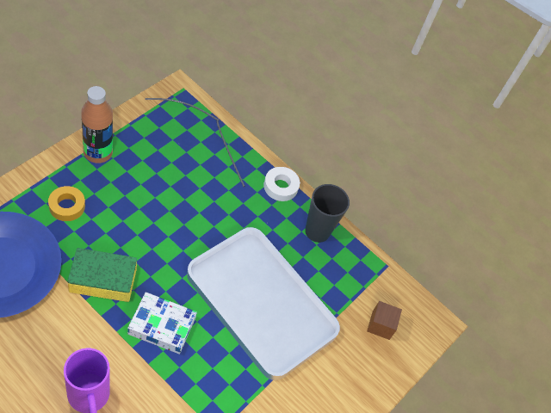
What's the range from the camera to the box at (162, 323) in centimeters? 129 cm
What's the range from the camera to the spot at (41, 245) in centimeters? 135 cm
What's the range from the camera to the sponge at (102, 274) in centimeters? 131 cm
